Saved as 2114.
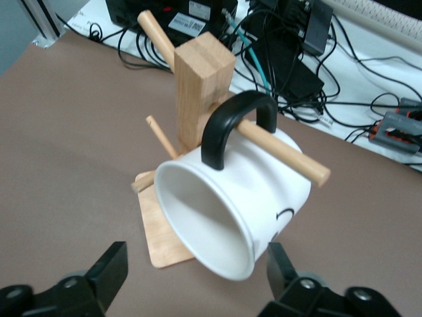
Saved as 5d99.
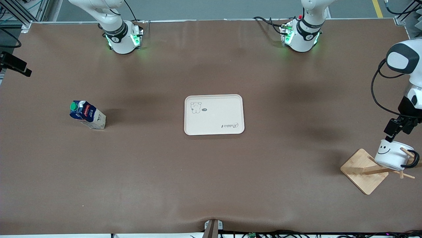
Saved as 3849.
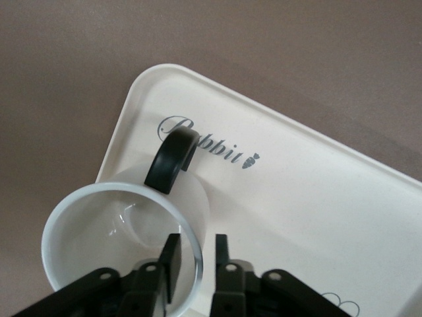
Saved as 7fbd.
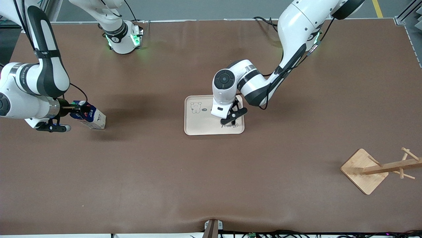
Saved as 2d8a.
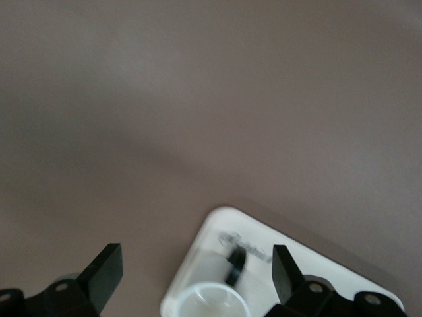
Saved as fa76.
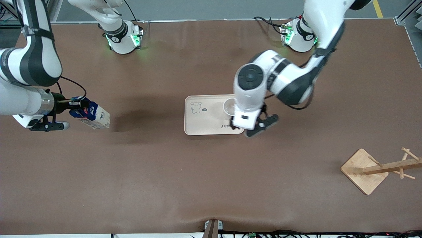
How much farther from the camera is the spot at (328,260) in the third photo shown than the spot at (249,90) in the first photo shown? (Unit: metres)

0.06 metres.

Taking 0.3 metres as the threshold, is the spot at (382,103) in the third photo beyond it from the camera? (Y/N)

N.

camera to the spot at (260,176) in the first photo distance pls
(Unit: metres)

Around 0.16 metres.

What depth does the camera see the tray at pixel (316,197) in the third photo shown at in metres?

Around 0.21 metres.

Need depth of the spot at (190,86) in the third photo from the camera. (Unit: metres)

Around 0.20 metres.

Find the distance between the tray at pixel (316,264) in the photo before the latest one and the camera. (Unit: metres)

Around 0.37 metres.

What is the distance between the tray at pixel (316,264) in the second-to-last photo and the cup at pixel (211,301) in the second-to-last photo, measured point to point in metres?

Around 0.17 metres.

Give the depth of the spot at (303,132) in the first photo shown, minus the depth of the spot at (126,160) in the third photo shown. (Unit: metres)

0.31 metres.

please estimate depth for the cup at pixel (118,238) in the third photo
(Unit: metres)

Around 0.22 metres.

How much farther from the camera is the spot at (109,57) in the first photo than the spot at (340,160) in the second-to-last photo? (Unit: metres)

0.21 metres.

